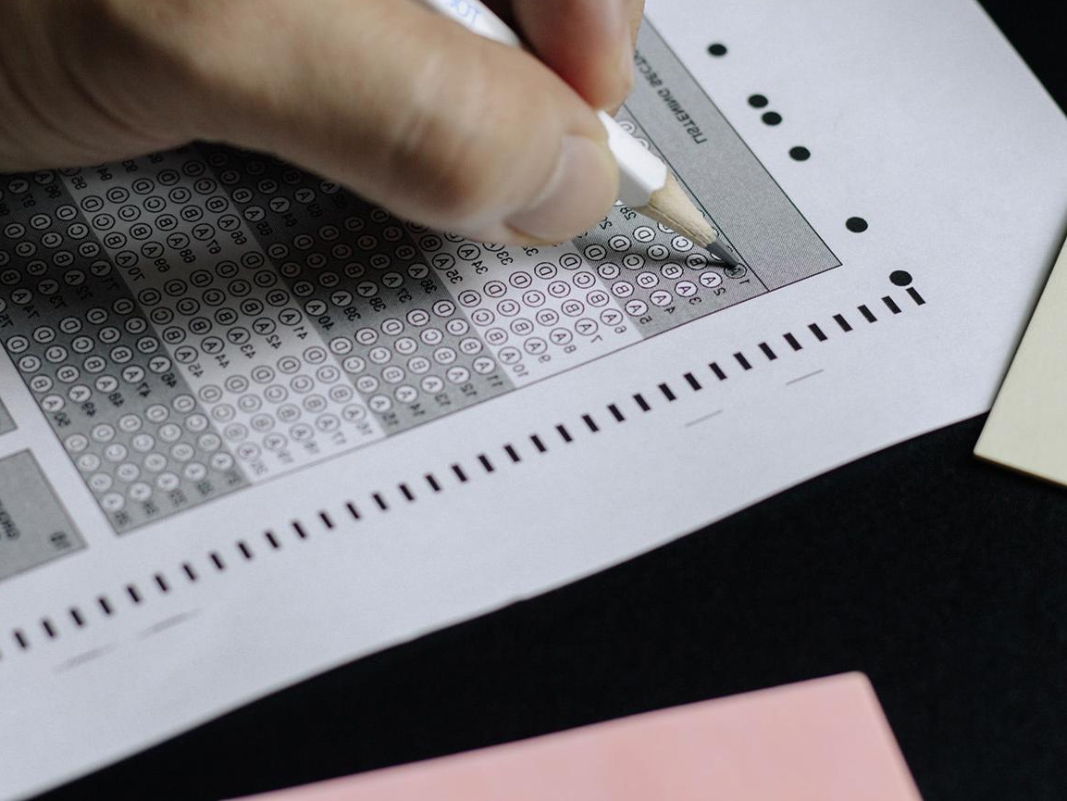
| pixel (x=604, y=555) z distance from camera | 0.250 metres. |
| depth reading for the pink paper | 0.238 metres. |
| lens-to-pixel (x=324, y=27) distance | 0.231 metres. |
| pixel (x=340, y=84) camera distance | 0.232 metres. |
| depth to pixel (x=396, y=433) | 0.259 metres. |
